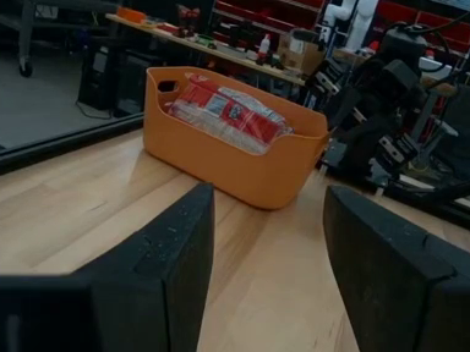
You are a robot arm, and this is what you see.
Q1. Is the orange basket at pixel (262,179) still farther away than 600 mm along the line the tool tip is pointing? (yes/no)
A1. no

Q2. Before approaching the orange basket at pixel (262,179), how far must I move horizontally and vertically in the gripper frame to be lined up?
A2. 20 mm to the right, 177 mm down

